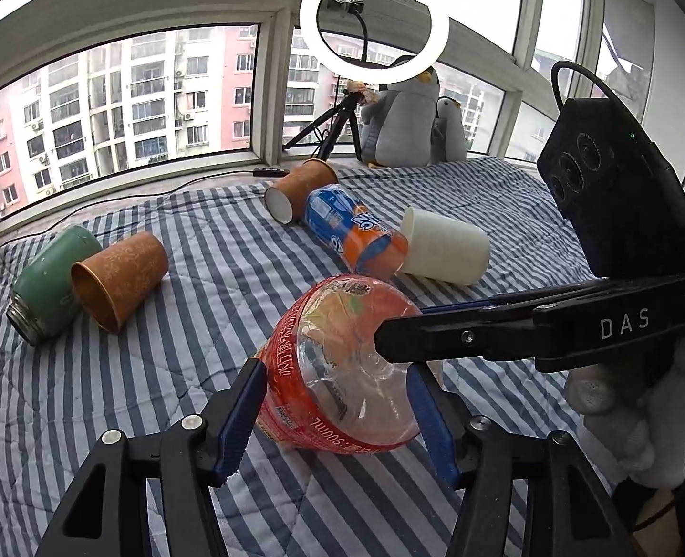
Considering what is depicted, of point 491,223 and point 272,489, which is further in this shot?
point 491,223

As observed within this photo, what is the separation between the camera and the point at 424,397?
3.60 inches

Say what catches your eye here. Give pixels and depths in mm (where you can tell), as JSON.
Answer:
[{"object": "blue-and-orange bottle", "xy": [355, 233], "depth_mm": 277}, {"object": "clear plastic cup", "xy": [336, 371]}, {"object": "green jar", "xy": [54, 285]}, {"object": "brown paper cup", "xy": [119, 280], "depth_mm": 186}, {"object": "striped quilt", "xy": [192, 247], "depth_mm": 307}, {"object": "white cup", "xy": [445, 249], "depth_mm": 290}]

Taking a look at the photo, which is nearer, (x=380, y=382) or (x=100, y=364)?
(x=380, y=382)

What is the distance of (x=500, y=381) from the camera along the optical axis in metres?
0.22

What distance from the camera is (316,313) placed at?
12.2 cm

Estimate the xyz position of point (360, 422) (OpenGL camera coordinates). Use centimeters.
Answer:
(0.8, -5.8, -10.9)

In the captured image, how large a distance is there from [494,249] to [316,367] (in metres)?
0.39

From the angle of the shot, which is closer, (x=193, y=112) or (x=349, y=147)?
(x=193, y=112)

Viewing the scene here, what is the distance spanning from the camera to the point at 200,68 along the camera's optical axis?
0.40m

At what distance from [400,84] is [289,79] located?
23.9 cm

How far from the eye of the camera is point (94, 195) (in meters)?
0.39

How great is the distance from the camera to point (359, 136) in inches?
24.63

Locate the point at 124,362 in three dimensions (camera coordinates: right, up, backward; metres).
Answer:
(-0.179, -0.068, -0.185)

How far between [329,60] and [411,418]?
0.56m

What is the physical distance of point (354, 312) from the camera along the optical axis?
5.06 inches

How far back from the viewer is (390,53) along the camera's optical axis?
0.52 m

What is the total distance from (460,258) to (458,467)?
10.29 inches
